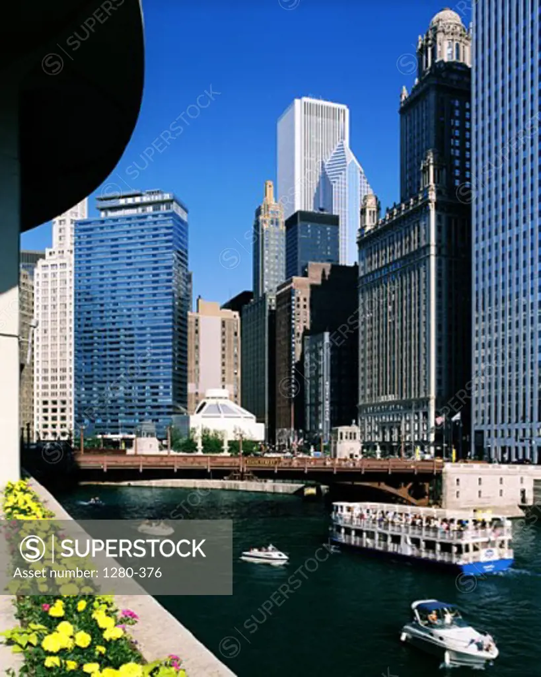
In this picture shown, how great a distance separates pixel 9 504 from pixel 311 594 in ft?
88.8

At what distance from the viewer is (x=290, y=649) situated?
1399 inches

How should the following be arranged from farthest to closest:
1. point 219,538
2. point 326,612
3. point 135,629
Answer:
point 219,538, point 326,612, point 135,629

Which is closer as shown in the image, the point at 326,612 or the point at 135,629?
the point at 135,629

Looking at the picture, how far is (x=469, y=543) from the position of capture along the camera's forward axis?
56.3 meters

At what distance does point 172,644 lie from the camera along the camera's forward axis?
1434cm

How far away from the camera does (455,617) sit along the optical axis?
3822 cm

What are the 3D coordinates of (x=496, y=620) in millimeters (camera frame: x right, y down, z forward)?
(11630, 14503, 41594)

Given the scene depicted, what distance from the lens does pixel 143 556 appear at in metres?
57.2

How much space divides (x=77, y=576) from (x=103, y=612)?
2.52m

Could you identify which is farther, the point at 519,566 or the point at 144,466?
the point at 144,466

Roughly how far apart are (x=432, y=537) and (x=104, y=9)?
1758 inches

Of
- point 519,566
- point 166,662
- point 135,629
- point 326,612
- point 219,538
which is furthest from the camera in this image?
point 219,538

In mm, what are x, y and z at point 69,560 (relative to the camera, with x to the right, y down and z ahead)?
(-3977, 4389, 16000)

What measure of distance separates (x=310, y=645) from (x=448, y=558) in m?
22.8

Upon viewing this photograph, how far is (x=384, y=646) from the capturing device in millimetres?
36656

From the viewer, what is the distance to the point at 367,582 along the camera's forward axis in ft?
168

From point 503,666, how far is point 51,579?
2555cm

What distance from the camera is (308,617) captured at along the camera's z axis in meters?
41.3

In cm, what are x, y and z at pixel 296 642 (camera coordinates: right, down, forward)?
(120, 1377, 3666)

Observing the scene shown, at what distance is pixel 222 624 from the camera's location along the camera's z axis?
3928 centimetres

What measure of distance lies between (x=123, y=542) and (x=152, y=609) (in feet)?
133

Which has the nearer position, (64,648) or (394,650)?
(64,648)
